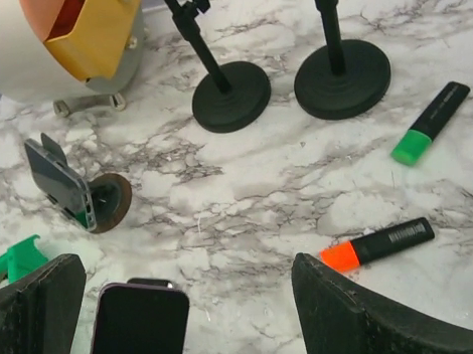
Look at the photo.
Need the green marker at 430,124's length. about 10.6 centimetres
